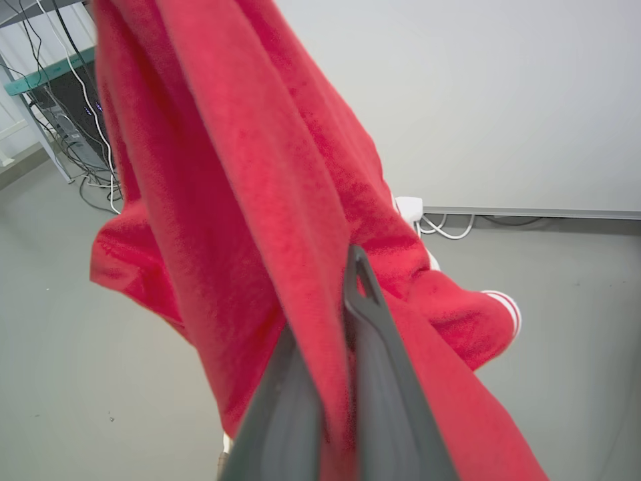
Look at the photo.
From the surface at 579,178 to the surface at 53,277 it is 1512 mm.
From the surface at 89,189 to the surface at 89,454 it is 1335 mm.
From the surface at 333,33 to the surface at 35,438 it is 1005 mm.
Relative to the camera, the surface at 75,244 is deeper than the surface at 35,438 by 550 mm.
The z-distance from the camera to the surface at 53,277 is 1137 mm.
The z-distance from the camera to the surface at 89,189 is 1593 mm.
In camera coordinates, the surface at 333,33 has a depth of 546 mm.
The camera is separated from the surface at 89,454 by 628 mm.
